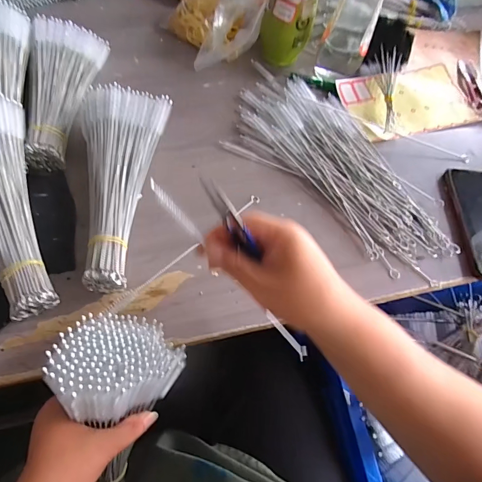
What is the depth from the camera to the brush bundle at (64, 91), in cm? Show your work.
Edge pixels: (70, 21), (60, 169)
Actual size parallel to the image plane: about 20.7 cm
Size in pixels = sqrt((70 - 60)^2 + (169 - 21)^2) = 148 px
Focal length: about 350 px
Depth = focal length * actual size / size in pixels = 350 * 20.7 / 148 = 49.0 cm
